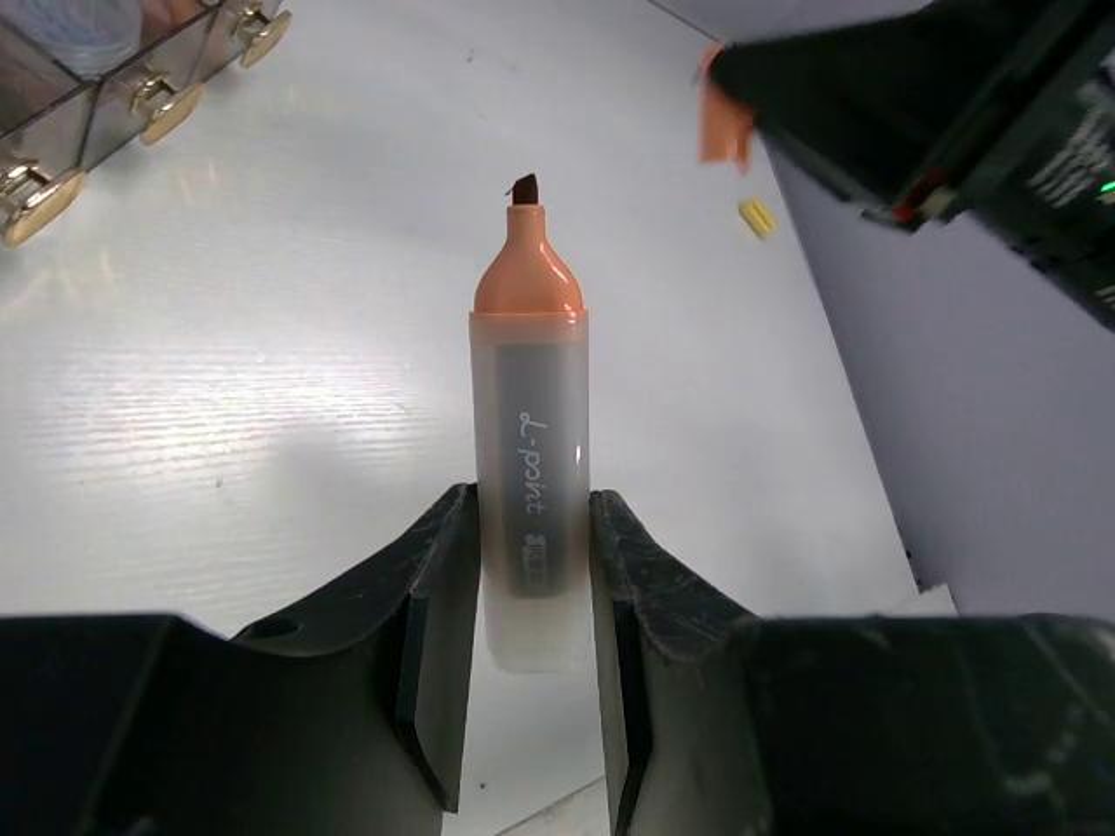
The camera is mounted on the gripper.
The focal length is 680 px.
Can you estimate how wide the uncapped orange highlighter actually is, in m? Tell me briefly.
Just about 0.023 m.

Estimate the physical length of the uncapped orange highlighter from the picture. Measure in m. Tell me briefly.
Roughly 0.103 m at its longest.

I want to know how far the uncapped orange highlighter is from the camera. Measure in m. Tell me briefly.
It's roughly 0.134 m from the lens.

